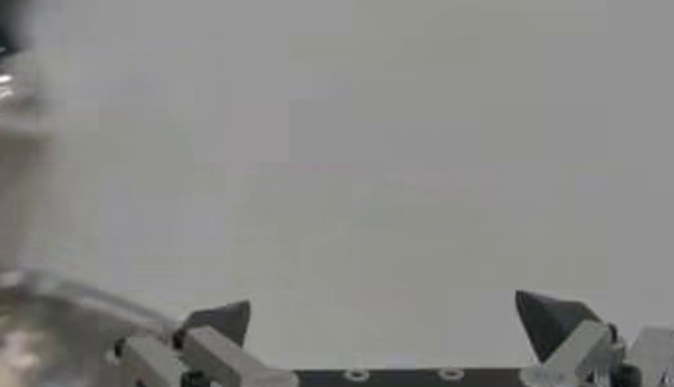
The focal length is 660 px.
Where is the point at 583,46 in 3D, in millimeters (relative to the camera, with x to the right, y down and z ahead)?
(222, -132, 575)

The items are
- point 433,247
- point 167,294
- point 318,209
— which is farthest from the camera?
point 167,294

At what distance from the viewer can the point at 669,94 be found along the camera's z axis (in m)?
0.525

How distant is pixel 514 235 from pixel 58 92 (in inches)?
28.21

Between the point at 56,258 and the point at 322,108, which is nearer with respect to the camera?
the point at 322,108

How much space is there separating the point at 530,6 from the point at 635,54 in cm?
11.4

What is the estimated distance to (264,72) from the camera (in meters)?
0.757

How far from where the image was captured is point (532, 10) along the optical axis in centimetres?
61.2

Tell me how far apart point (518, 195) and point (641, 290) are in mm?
127

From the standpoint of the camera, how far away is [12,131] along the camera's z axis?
3.314 ft

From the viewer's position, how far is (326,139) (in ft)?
2.271

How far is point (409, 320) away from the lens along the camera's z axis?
1.977 ft

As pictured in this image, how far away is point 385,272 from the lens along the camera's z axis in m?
0.626

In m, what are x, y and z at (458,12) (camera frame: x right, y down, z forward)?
(0.124, -0.184, 0.653)

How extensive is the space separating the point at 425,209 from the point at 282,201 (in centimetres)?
16.8

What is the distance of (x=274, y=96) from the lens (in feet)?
2.438

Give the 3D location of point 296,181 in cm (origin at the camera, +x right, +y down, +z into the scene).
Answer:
(-4.3, -1.3, 70.3)

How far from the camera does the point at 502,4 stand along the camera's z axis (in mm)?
630

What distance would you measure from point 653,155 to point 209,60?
52.3 cm

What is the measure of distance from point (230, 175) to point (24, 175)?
0.405 meters

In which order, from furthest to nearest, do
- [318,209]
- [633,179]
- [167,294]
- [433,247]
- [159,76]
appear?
[159,76] → [167,294] → [318,209] → [433,247] → [633,179]

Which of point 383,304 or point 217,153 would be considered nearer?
point 383,304
